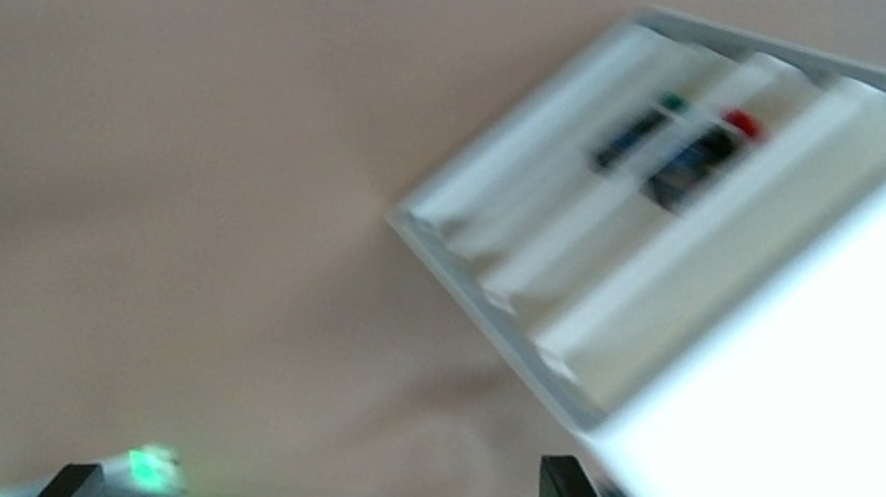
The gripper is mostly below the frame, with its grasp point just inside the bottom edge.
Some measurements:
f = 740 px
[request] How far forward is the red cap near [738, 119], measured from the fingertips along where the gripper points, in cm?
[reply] The red cap near [738, 119]: 32.8 cm.
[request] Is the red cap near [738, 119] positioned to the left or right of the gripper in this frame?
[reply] right
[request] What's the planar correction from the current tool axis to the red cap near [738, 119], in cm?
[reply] It's 24.9 cm right and 8.6 cm up.
